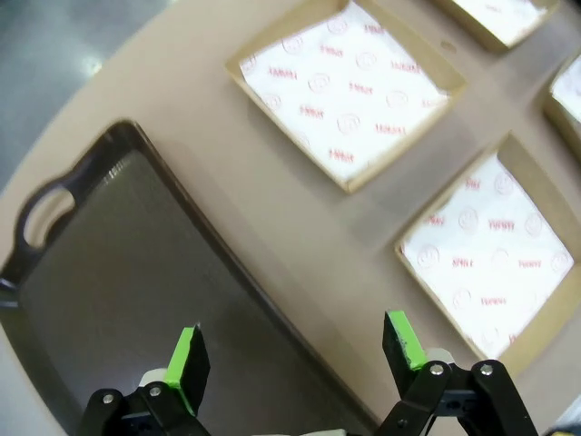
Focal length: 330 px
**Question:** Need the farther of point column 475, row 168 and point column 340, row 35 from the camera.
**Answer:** point column 340, row 35

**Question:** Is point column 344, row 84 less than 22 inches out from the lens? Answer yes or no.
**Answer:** Yes

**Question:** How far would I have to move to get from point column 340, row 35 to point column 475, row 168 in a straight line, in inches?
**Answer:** 6.3

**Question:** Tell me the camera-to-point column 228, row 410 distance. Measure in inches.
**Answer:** 9.5

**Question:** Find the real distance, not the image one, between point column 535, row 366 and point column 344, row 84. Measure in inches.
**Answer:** 11.7

